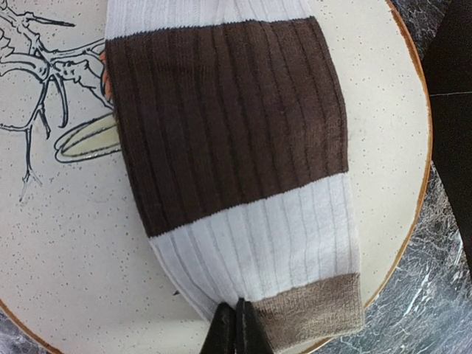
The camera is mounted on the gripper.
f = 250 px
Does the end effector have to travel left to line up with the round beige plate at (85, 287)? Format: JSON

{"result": true}

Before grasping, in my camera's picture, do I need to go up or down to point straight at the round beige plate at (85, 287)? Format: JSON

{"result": "up"}

